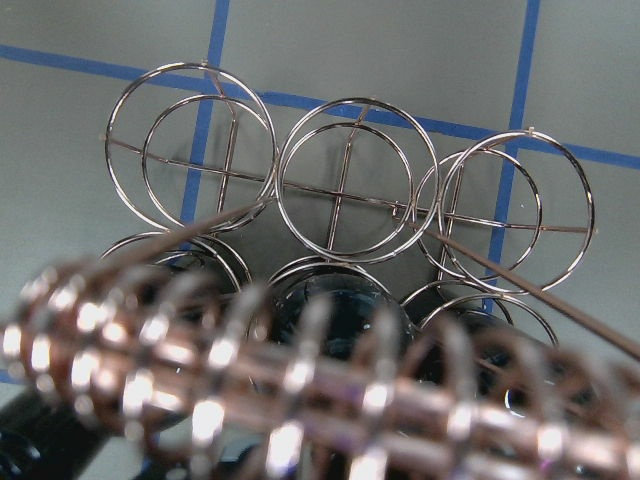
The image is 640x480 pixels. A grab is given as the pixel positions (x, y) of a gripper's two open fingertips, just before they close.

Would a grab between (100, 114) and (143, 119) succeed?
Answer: Yes

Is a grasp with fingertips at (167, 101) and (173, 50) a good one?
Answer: Yes

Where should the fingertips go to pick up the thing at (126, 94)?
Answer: [[101, 133], [144, 142]]

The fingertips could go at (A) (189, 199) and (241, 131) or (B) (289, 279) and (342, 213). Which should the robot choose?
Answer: B

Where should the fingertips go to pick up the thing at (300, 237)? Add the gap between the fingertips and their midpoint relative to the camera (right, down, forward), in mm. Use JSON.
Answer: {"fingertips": [[263, 215], [306, 199]], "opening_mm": 27, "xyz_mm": [-24, -17, 269]}

